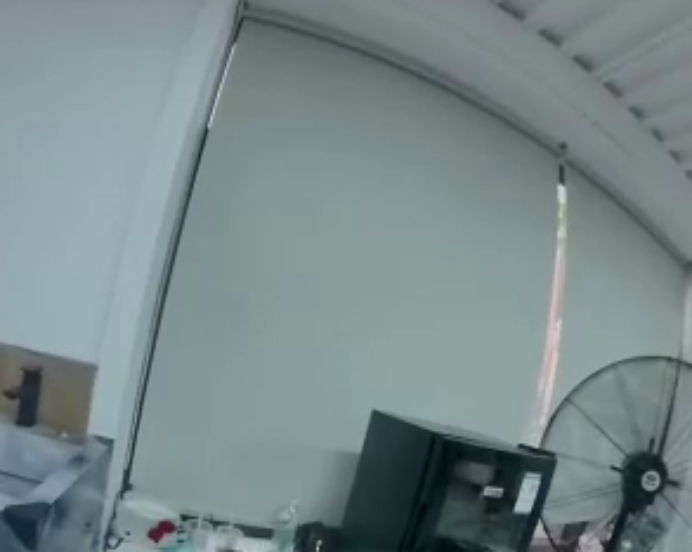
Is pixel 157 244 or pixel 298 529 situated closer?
pixel 157 244

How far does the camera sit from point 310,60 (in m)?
1.564

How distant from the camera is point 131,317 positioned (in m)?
0.888

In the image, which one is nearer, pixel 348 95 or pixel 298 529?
pixel 298 529

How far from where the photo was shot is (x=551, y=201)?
194.4cm

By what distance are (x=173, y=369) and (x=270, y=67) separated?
131.0cm

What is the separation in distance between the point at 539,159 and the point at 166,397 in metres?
2.176

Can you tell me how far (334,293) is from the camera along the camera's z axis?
136.0 cm

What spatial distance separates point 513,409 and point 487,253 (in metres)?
0.716

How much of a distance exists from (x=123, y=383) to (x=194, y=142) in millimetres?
886

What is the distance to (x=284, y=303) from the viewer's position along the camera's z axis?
1283 mm

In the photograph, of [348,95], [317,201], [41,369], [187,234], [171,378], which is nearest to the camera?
[41,369]

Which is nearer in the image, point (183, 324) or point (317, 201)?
point (183, 324)

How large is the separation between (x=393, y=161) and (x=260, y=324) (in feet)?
2.924

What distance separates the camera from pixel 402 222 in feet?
5.034

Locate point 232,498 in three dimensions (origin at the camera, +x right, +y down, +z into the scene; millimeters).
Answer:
(-382, 800, 1067)

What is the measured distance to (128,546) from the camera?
30.83 inches

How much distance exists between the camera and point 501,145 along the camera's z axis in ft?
6.150

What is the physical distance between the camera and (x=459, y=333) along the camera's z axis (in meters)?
1.539

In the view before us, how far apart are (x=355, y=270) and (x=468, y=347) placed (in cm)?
60.3

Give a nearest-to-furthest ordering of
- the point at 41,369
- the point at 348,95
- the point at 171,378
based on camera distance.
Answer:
the point at 41,369 < the point at 171,378 < the point at 348,95

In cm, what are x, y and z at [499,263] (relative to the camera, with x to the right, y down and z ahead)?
(70.4, -7.7, 169.9)

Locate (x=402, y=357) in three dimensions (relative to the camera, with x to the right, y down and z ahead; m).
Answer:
(0.230, 0.312, 1.416)
